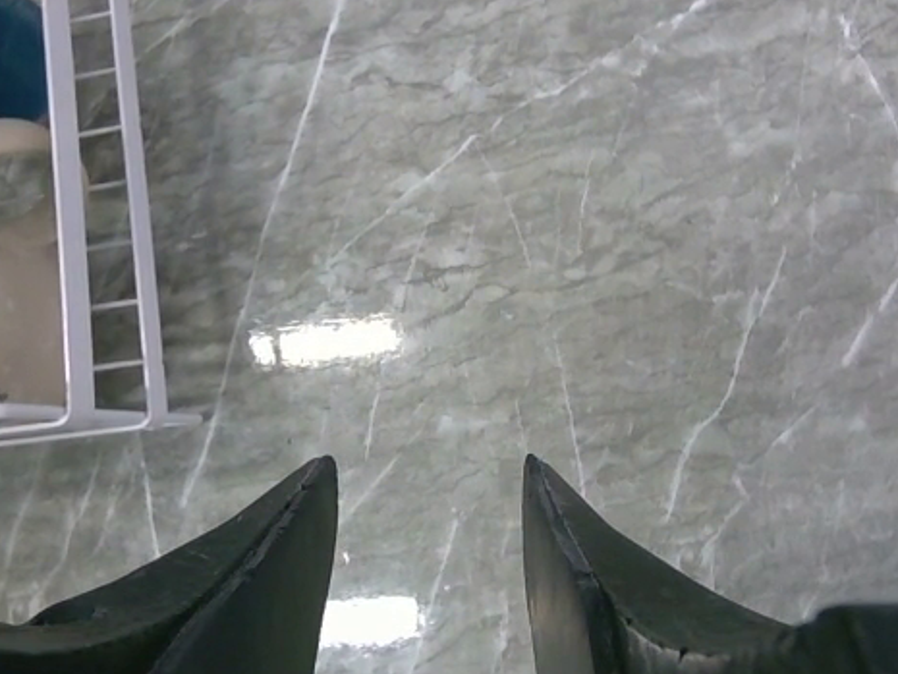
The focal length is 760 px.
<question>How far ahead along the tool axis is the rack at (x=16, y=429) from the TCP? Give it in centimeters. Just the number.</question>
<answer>7</answer>
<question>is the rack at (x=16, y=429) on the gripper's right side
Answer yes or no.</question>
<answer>No</answer>
